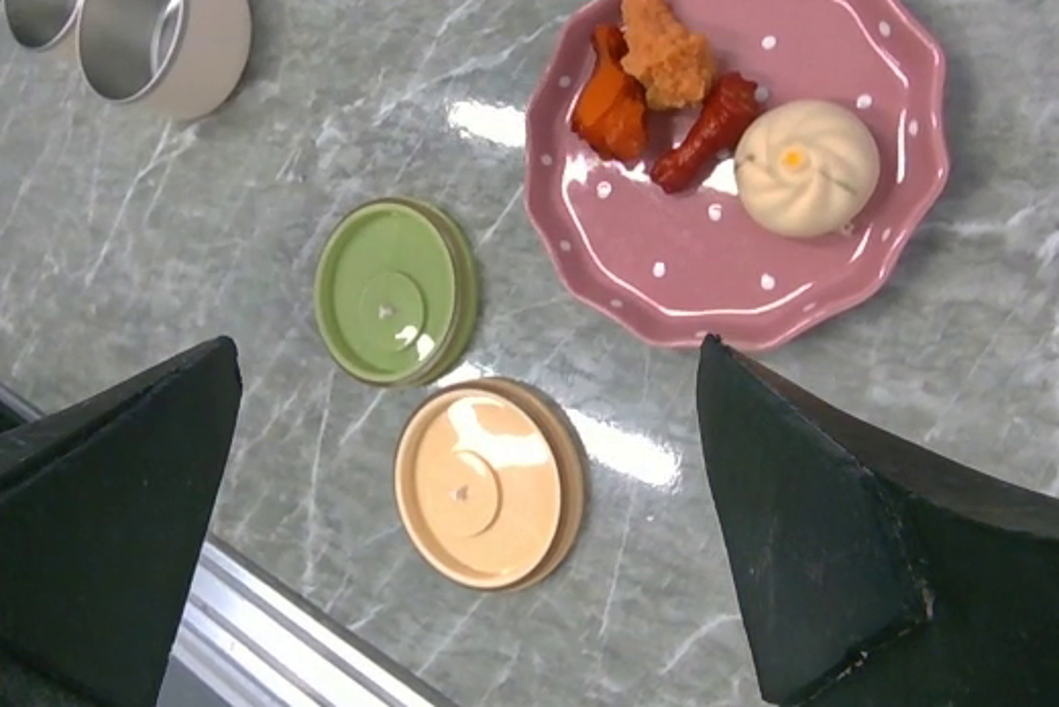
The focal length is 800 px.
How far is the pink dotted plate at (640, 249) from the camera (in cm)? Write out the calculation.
Actual size ≈ 19.2 cm
Opposite edges: (526, 139), (945, 139)
Size in pixels = 945 − 526 = 419 px
Distance from the camera = focal length × actual size / size in pixels = 800 × 19.2 / 419 = 36.7 cm
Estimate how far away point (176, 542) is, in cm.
12.1
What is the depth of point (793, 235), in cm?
34.6
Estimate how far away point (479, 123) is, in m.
0.463
